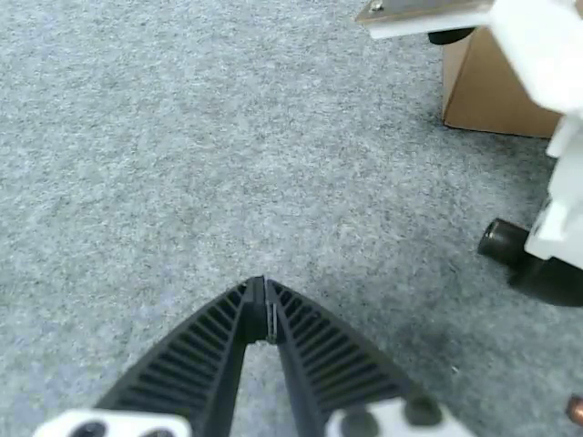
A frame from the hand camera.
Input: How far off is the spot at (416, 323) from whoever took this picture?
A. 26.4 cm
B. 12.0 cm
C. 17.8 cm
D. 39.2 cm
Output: C
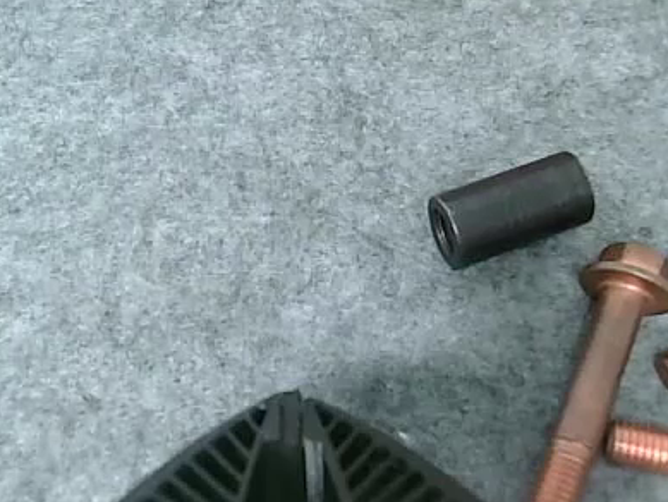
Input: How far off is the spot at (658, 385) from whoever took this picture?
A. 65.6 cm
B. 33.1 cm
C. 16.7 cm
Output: C
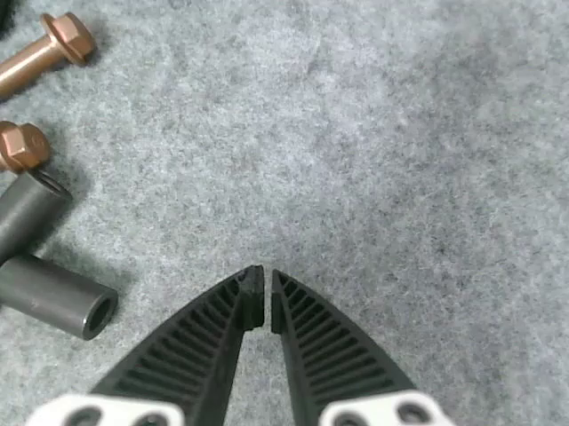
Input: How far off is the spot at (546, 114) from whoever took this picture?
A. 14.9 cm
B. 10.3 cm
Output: A
